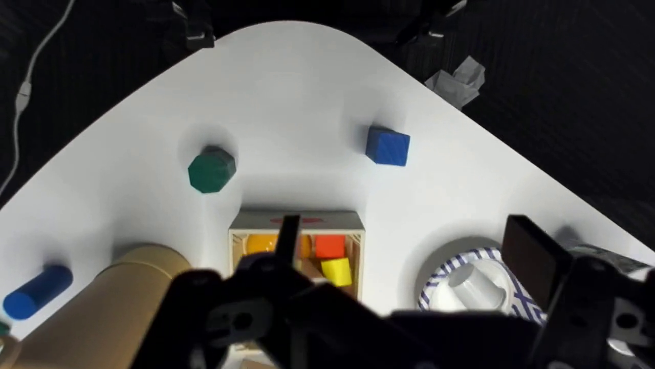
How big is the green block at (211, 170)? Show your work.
Physical size ≈ 3.7 cm
Edge pixels: (195, 158), (226, 183)
Size in the image = √((226 - 195)² + (183 - 158)²) = 40 px
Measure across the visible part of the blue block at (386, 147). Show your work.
Physical size ≈ 3.4 cm
Edge pixels: (385, 164), (389, 129)
Size in the image = √((389 - 385)² + (164 - 129)²) = 35 px
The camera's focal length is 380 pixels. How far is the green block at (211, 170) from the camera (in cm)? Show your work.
Depth = focal length × physical size / size in the image = 380 × 3.7 / 40 = 35.1 cm
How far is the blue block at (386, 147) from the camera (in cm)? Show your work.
Depth = focal length × physical size / size in the image = 380 × 3.4 / 35 = 36.9 cm
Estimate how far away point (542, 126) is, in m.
1.287
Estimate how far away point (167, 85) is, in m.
0.379
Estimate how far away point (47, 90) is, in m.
1.123
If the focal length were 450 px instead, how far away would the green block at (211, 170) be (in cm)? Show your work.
Depth = focal length × physical size / size in the image = 450 × 3.7 / 40 = 41.6 cm
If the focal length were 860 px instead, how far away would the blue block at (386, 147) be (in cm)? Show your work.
Depth = focal length × physical size / size in the image = 860 × 3.4 / 35 = 83.5 cm
